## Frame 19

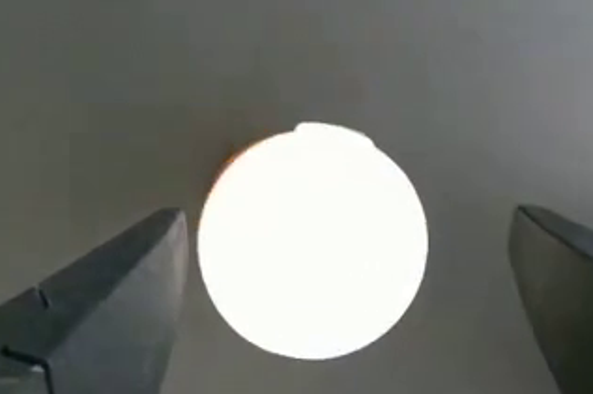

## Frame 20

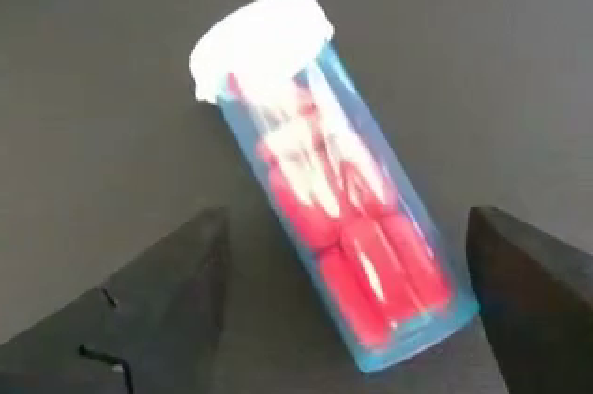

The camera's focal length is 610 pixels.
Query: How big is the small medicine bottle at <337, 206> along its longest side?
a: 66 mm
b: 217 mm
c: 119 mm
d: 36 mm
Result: a
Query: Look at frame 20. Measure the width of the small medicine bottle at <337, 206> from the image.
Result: 22 mm.
